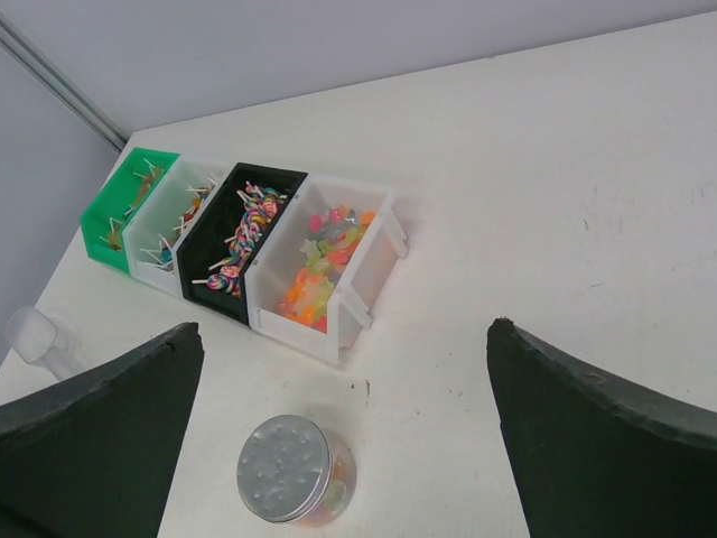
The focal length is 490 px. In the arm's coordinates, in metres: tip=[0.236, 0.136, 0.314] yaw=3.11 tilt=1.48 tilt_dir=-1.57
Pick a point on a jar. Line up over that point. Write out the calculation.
Jar: at (295, 462)
Going straight down, the gripper lands at: (496, 494)
Offset right in the image ≈ -0.146 m
Offset up in the image ≈ 0.025 m
Image right, in the arm's axes = (cos(yaw), sin(yaw)) = (cos(3.11), sin(3.11)) = (-1.000, 0.032)
Image up, in the arm's axes = (-sin(yaw), cos(yaw)) = (-0.032, -1.000)
Move = offset right · image right + offset up · image up = -0.146 · (-1.000, 0.032) + 0.025 · (-0.032, -1.000) = (0.145, -0.030) m
New position = tip + move = (0.236, 0.136) + (0.145, -0.030) = (0.381, 0.106) m
Distance to move = √(0.145² + (-0.030)²) = 0.148 m
Lined up before the move (within 0.02 m)? 0.148 ≥ 0.02, so no
